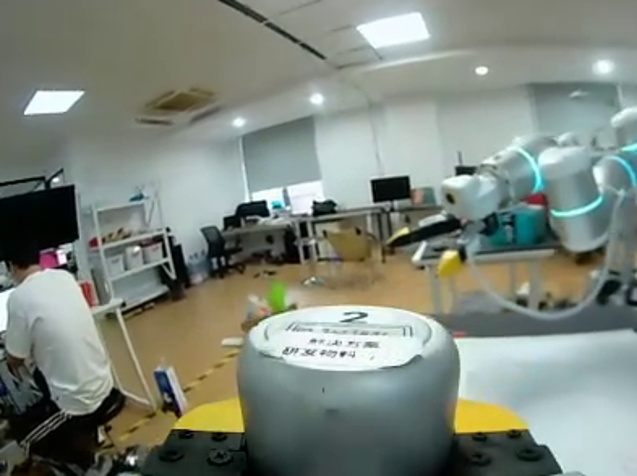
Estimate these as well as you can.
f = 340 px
measured depth of the surface at (427, 128) ... 16 feet.
more distant: the surface at (188, 326) or the surface at (209, 300) ... The surface at (209, 300).
distance the surface at (209, 300) to the surface at (401, 279) ... 8 feet.
depth of the surface at (535, 62) ... 11 feet.
true distance the surface at (381, 475) to the surface at (535, 62) ... 16 feet.
